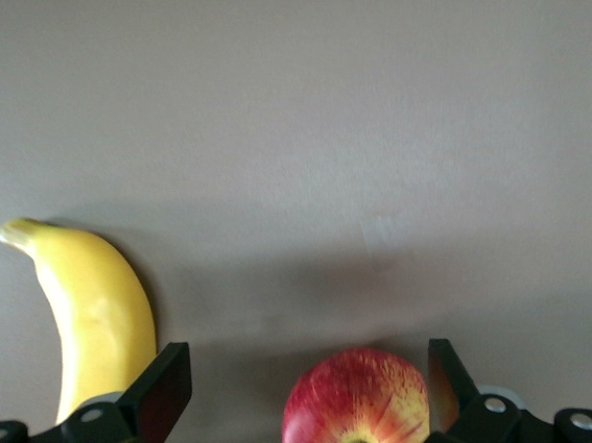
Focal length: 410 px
[request] Is the fingertip distance to the banana near x=99, y=318 shorter than 0.05 m? (yes/no)
[reply] No.
[request] how much do we translate the arm in the plane at right angles to the fingers to target the apple near x=360, y=402
Tell me briefly.
[reply] 0.020 m right and 0.024 m down.
[request] What's the z-distance of the apple near x=360, y=402 from the camera? Tell me briefly.
[reply] Estimated at 0.168 m.
